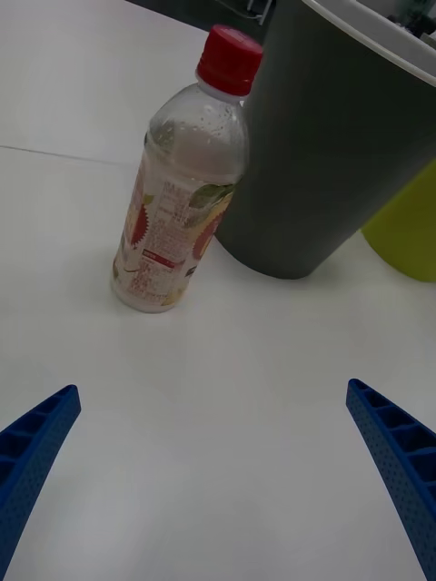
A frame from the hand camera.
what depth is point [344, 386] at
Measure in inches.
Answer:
13.5 inches.
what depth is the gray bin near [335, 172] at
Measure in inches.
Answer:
11.4 inches.
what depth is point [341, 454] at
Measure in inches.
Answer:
11.7 inches.
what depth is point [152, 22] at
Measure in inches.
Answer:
30.8 inches.
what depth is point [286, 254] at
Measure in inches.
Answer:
14.7 inches.
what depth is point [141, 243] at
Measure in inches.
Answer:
10.2 inches.
